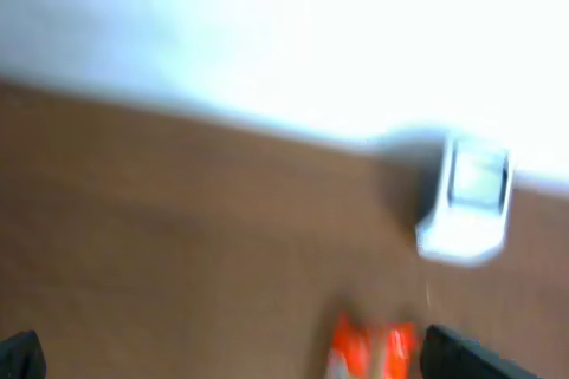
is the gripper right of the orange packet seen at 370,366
No
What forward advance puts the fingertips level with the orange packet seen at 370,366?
0.218 m
